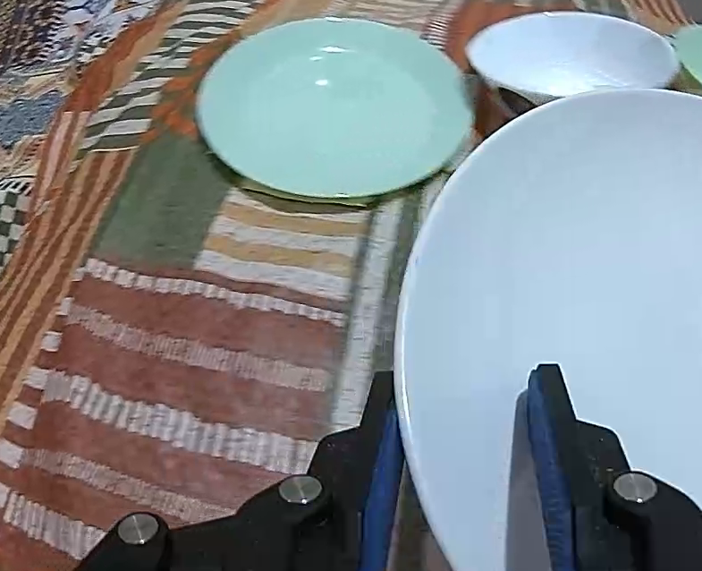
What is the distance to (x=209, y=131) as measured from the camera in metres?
0.331

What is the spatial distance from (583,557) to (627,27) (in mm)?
401

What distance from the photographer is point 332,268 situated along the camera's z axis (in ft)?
0.960

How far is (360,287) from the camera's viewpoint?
11.25 inches

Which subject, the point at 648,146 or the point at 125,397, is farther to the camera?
the point at 125,397

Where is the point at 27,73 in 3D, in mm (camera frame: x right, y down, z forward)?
(-459, -267, 617)

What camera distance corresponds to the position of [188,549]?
7.3 cm

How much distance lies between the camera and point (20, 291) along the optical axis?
0.333 metres

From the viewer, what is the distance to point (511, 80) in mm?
360

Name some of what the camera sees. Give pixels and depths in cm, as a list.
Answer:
- white plate (668, 293): 14.0 cm

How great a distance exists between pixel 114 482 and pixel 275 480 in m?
0.076

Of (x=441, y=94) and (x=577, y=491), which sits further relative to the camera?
(x=441, y=94)

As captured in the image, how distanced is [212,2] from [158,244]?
37.6 cm

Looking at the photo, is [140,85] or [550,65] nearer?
[550,65]

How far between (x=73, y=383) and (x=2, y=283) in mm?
176

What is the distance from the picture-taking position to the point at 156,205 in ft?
1.039

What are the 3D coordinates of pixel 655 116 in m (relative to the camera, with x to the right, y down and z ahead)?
(0.091, -0.051, 0.143)

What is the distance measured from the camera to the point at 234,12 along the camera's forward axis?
52.1 cm
